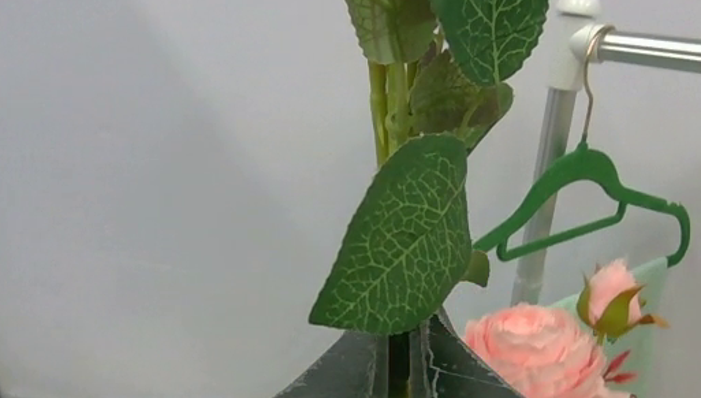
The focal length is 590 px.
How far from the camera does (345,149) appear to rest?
2.138ft

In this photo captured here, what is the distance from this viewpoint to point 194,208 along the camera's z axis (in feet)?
2.369

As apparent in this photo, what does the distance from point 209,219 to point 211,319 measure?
132 millimetres

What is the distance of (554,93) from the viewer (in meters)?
0.410

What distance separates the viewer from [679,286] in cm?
57.6

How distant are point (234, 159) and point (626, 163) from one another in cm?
42.4

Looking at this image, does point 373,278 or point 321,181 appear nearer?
point 373,278

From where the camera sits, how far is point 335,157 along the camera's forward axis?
657 mm

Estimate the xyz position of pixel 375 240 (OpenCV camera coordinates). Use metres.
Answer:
(0.005, 0.007, 0.104)

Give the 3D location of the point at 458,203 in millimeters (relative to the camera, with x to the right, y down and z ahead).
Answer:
(21, 1, 111)

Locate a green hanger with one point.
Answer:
(584,194)

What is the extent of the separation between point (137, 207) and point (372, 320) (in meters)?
0.690

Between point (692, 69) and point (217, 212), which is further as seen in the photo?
point (217, 212)

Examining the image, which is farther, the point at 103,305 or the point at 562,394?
the point at 103,305

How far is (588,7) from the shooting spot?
15.00 inches

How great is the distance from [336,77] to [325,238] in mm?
181

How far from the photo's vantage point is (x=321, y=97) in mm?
644

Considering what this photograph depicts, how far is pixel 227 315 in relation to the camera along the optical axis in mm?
748
